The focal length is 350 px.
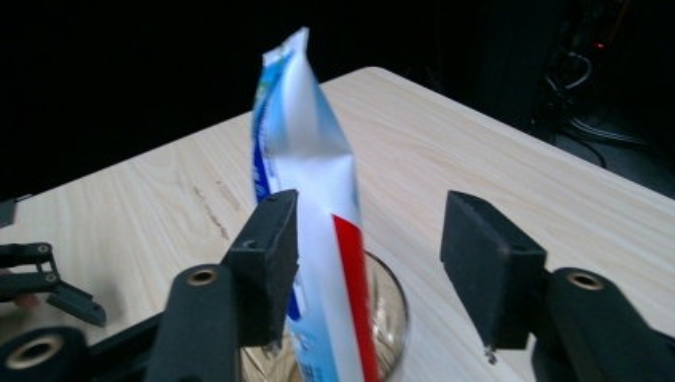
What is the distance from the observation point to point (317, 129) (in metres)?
0.133

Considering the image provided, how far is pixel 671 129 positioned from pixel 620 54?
42.7 cm

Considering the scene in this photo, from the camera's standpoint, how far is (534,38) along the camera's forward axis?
111.8 cm

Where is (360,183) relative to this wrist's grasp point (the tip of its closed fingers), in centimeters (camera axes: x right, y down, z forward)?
(1.5, -1.4, 24.4)

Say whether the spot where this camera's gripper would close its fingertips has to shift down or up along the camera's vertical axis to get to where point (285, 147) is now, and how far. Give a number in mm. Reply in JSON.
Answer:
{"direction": "up", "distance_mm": 23}

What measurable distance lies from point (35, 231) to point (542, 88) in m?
1.433

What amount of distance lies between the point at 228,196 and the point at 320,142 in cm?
24.6

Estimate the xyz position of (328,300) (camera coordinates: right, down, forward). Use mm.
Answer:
(-3, 45, 143)

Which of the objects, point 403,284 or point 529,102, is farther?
point 529,102

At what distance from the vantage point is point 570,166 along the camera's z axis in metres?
0.350

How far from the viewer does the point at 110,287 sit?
286mm

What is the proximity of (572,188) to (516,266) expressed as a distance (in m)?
0.318

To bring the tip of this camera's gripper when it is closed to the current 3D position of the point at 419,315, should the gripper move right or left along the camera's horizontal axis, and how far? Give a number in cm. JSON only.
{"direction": "right", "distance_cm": 5.0}

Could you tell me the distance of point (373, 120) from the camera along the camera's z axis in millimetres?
444

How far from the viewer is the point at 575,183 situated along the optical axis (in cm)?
33.0

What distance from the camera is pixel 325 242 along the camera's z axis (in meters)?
0.140

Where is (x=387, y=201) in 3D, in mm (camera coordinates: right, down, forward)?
(49, 10, 335)

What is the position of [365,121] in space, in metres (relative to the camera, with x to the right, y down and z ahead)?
(0.036, -0.088, 0.441)

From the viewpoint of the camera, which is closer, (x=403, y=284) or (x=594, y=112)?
(x=403, y=284)

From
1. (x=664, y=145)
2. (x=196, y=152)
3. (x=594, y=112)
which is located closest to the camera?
(x=196, y=152)

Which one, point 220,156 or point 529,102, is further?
point 529,102

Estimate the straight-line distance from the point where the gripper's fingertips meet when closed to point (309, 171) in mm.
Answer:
35

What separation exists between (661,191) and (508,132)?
1.264m

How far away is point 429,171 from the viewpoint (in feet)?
1.190

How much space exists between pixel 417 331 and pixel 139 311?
212 mm

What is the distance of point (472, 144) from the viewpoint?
0.390 metres

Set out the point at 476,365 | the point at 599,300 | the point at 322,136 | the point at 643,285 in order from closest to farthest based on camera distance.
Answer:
the point at 599,300 < the point at 322,136 < the point at 476,365 < the point at 643,285
